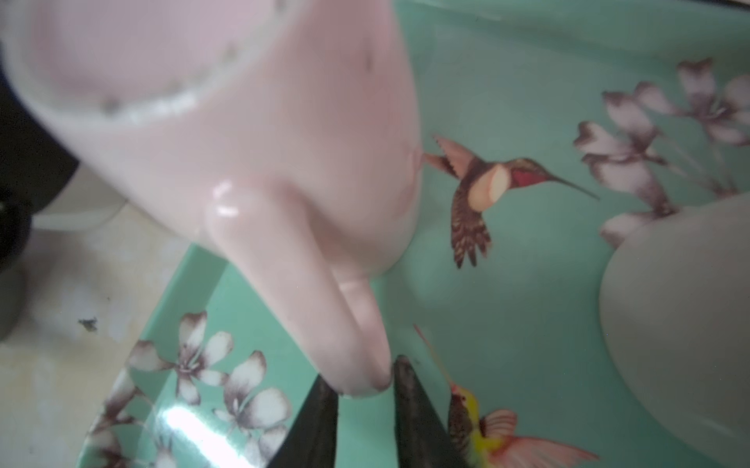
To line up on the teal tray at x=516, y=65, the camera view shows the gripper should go up.
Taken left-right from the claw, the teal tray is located 3.3 inches right.
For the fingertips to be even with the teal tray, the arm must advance 3.8 inches.
